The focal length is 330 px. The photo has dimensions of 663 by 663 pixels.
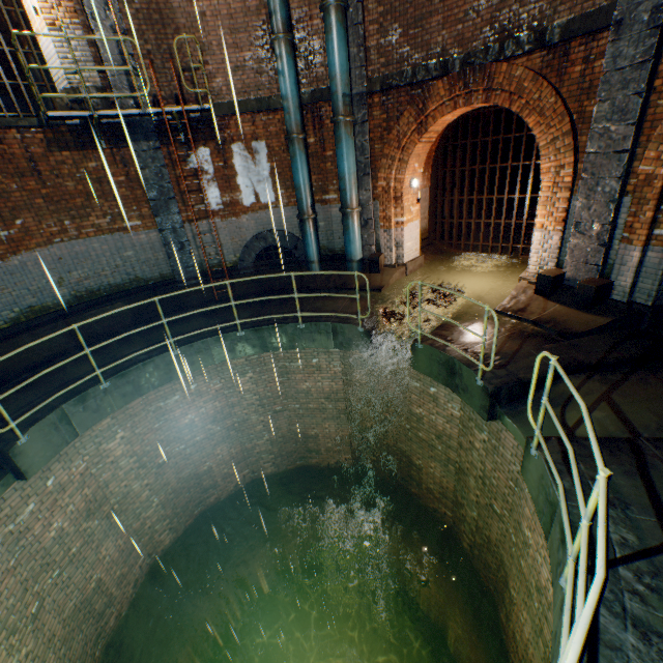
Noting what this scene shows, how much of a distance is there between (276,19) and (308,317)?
22.3ft

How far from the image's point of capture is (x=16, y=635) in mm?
4969

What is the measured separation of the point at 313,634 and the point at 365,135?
1587 cm

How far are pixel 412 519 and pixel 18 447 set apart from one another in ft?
30.1

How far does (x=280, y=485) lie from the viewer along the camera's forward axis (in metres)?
10.5

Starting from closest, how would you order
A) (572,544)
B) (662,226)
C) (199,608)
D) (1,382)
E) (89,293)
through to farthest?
(572,544), (662,226), (1,382), (89,293), (199,608)

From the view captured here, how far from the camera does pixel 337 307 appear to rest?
329 inches

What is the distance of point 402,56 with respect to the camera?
24.9ft

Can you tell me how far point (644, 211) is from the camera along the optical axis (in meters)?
5.44

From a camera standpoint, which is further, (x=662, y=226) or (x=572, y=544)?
(x=662, y=226)

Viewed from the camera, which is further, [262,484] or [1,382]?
[262,484]

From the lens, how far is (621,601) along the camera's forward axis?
253cm

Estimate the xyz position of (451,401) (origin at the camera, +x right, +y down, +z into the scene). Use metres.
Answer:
(2.39, 1.40, 6.63)

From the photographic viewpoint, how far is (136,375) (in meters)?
6.82

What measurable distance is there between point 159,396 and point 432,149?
10.5 meters

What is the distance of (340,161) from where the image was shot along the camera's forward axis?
8.59m

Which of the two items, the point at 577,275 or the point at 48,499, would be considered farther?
the point at 577,275

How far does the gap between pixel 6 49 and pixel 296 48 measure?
24.7ft

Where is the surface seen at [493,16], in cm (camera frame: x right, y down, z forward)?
(314, -611, 642)

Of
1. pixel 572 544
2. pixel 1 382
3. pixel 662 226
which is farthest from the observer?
pixel 1 382

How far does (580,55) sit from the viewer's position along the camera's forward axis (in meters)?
5.70

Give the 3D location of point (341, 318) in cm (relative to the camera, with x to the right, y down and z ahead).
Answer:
(23, -30, 771)

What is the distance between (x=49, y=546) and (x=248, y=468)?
4763 millimetres
